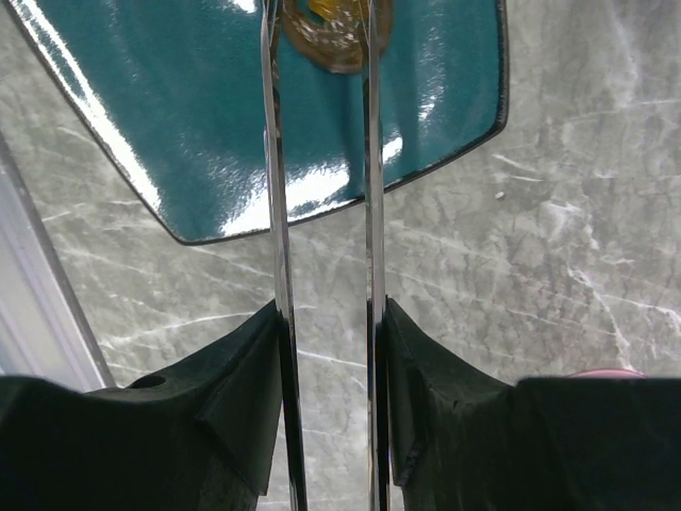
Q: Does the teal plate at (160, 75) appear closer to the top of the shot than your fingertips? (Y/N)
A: Y
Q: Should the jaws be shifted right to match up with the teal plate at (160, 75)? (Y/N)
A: N
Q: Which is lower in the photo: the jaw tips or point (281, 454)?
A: point (281, 454)
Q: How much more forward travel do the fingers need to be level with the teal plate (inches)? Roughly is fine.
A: 4 in
